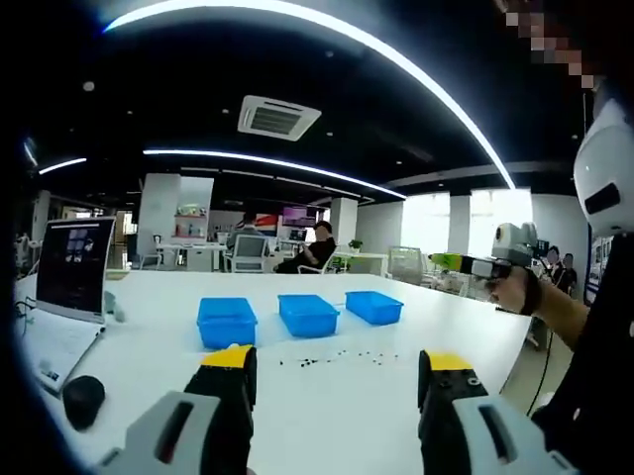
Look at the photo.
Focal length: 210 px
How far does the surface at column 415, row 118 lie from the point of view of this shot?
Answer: Approx. 6.7 ft
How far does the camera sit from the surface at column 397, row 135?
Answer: Approx. 8.3 ft
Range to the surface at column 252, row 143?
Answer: Approx. 9.8 ft
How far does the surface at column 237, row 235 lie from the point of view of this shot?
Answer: Approx. 8.3 ft
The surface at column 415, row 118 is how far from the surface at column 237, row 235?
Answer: Approx. 9.0 ft
